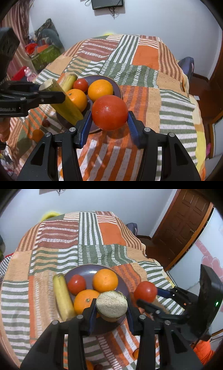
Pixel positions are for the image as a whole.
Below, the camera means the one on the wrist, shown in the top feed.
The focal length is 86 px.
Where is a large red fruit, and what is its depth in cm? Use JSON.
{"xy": [109, 112], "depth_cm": 9.6}
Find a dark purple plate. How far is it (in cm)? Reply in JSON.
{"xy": [117, 86], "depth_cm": 23.3}
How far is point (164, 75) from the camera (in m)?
0.281
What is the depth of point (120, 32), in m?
0.956
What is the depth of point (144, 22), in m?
0.756
